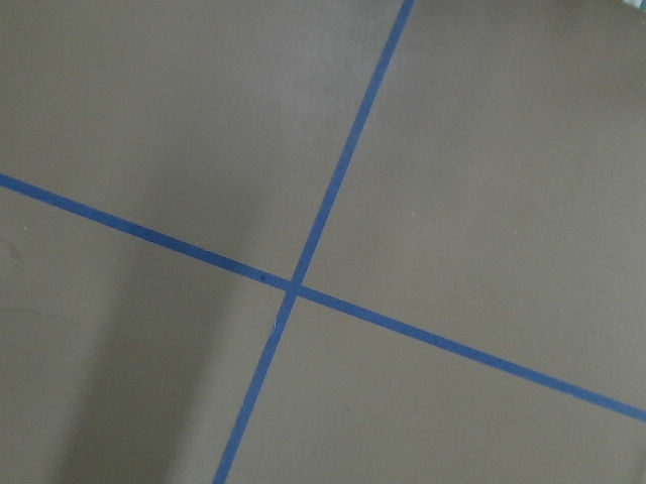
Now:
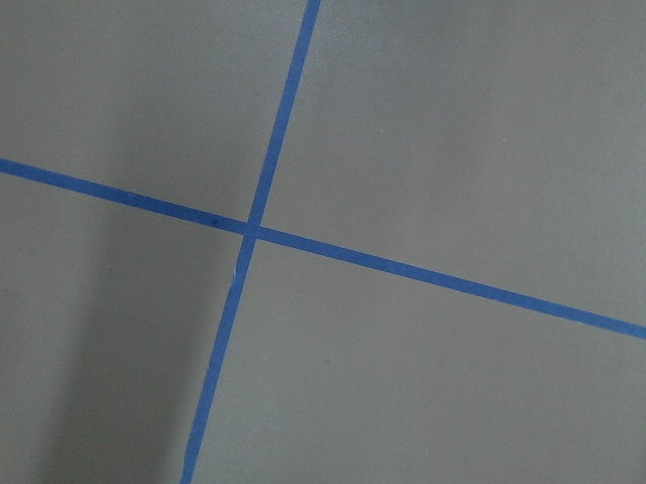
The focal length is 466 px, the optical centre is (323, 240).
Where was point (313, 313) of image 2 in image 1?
[340, 366]
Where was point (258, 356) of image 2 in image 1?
[288, 401]
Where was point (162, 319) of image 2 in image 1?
[206, 359]
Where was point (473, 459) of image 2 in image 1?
out of view
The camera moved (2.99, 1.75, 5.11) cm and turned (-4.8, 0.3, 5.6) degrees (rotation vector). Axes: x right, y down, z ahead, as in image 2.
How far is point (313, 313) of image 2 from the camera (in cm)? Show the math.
In image 1: (340, 366)
Lens distortion: small
Corrected for the turn = (340, 366) rotated by (4.8, -0.3, -5.6) degrees = (347, 323)
Shift in x = 347 − 313 = 34 px
Pixels from centre = 347 − 323 = 24 px
Depth = (focal length × move right − pixels from centre × move ahead) ÷ shift = (466 × 2.99 − 24 × 5.11) ÷ 34 = (1393.34 − 122.64) ÷ 34 = 1270.7 ÷ 34 = 37.4 cm
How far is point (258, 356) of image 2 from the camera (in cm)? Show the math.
In image 1: (288, 401)
Lens distortion: small
Corrected for the turn = (288, 401) rotated by (4.8, -0.3, -5.6) degrees = (300, 361)
Shift in x = 300 − 258 = 42 px
Pixels from centre = 300 − 323 = -23 px
Depth = (focal length × move right − pixels from centre × move ahead) ÷ shift = (466 × 2.99 − (-23) × 5.11) ÷ 42 = (1393.34 − (-117.53)) ÷ 42 = 1510.87 ÷ 42 = 36.0 cm
